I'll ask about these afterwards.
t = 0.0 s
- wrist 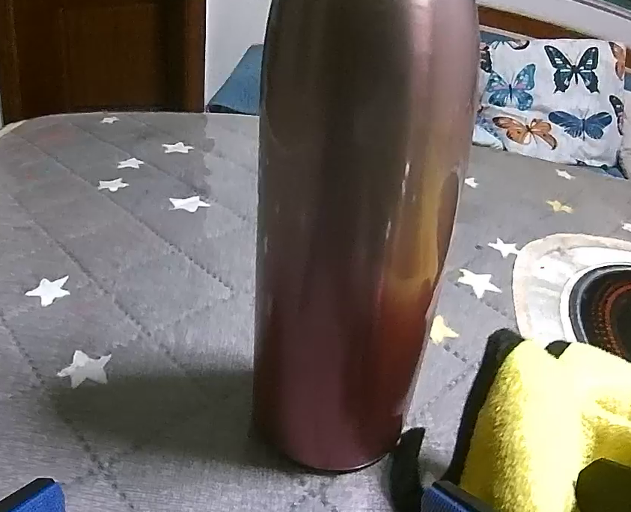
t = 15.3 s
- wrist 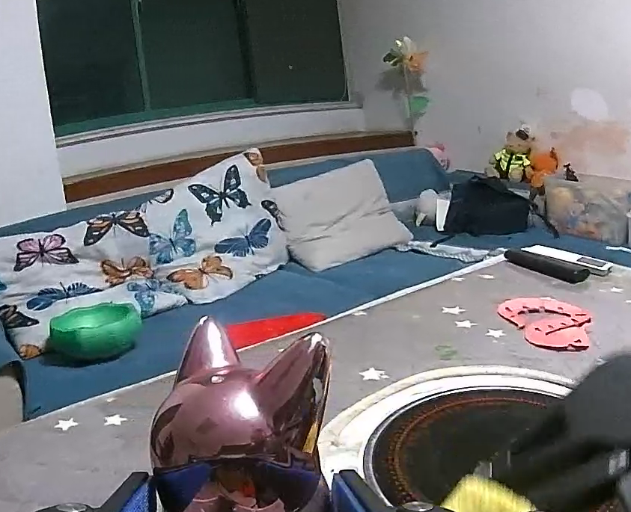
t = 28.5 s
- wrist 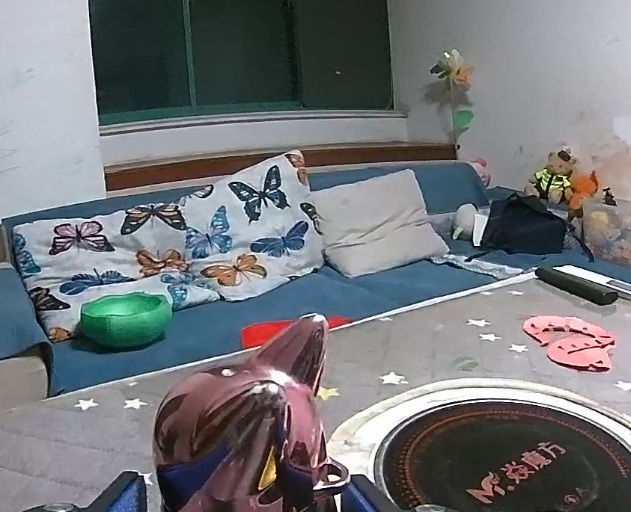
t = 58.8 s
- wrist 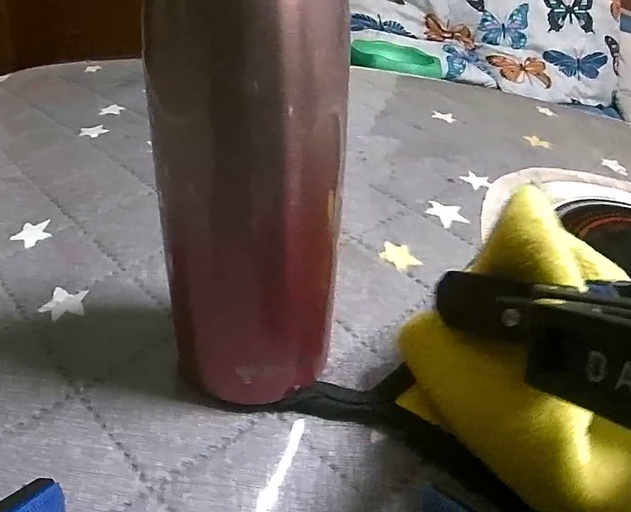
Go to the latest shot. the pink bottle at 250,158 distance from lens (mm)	141
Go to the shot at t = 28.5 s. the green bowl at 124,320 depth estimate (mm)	1373
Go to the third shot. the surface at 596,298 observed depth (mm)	782
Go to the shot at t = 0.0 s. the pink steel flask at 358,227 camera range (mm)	137
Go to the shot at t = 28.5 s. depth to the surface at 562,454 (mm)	414
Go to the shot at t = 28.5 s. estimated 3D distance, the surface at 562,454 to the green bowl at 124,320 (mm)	1190
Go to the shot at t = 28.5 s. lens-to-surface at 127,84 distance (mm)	2530
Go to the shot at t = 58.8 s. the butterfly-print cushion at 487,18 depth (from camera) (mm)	1657
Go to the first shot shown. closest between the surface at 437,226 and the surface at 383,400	surface at 437,226
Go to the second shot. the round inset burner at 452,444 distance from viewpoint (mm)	428
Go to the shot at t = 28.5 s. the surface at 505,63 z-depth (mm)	2667
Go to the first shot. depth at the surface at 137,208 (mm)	349
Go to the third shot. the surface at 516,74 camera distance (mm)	2634
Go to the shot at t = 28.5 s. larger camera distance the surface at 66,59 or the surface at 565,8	surface at 565,8
